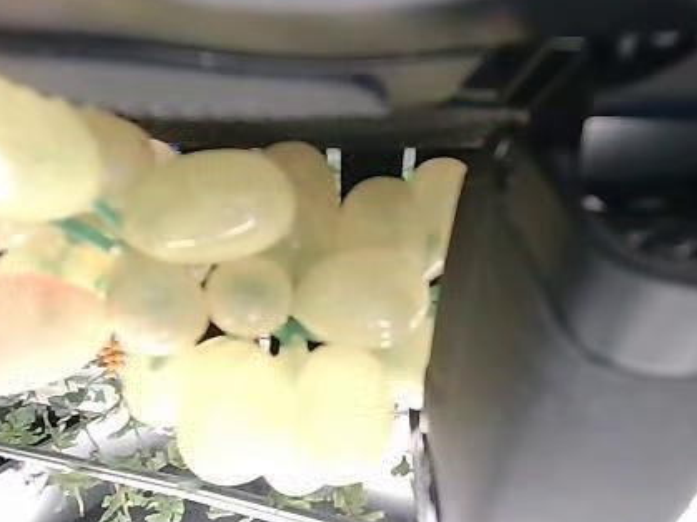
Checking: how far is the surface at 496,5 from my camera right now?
52 mm
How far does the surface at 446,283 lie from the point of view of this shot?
77 mm
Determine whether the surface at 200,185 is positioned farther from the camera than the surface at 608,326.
yes
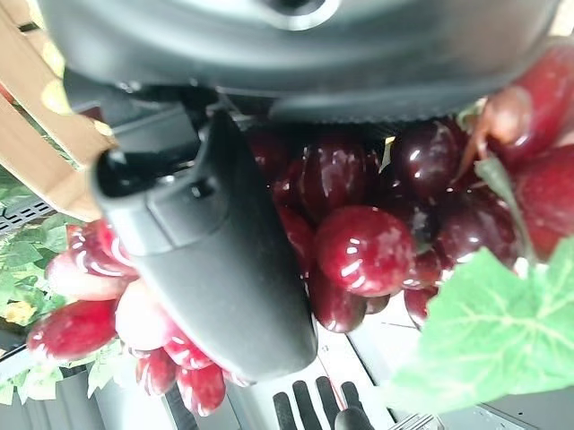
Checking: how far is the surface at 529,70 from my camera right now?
69 mm
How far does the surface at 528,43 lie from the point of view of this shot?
47 mm
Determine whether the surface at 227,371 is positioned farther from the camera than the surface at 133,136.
yes
